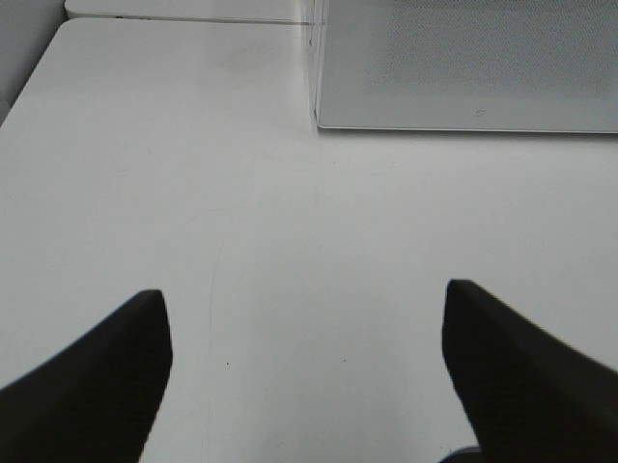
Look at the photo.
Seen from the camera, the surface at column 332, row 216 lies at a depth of 0.465 m.
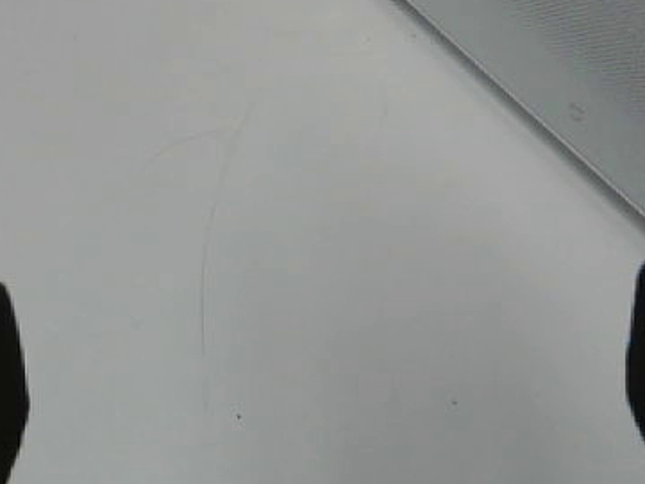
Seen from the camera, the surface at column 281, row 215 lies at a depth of 0.433 m.
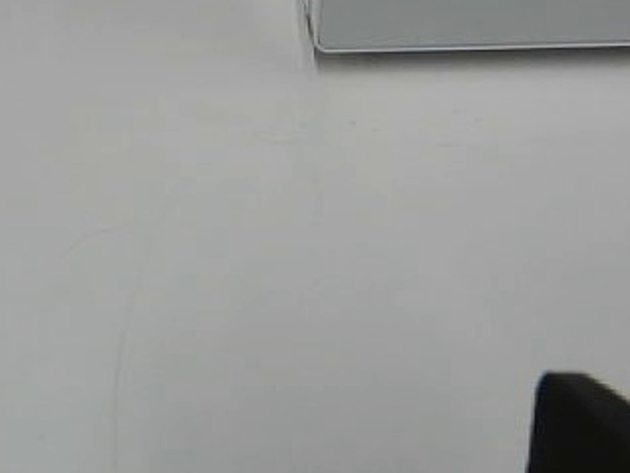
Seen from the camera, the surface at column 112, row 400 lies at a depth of 0.397 m.
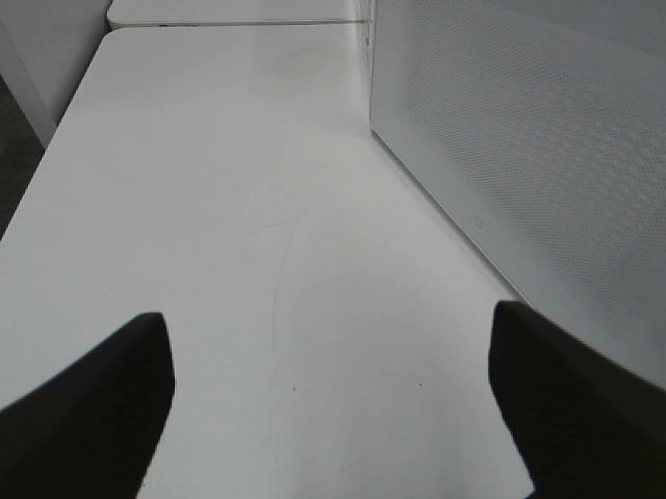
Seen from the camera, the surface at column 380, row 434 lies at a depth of 0.343 m.
